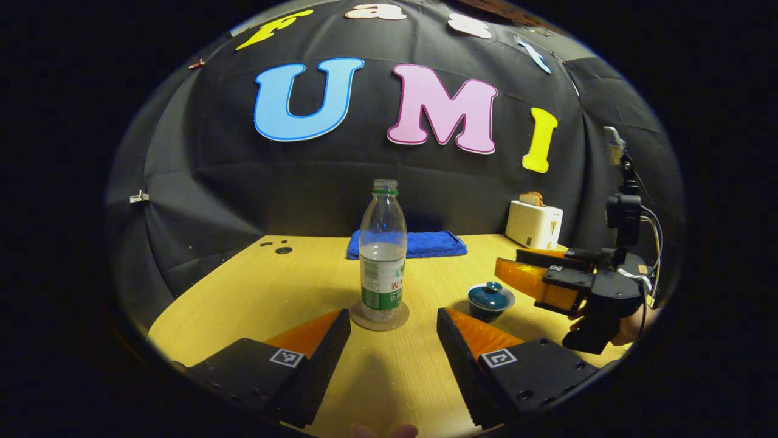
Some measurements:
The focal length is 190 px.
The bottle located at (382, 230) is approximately 0.056 meters in width.
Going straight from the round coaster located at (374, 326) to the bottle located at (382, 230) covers 0.172 meters.
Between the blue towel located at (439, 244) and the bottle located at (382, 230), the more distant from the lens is the blue towel.
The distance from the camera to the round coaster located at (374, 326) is 0.253 meters.
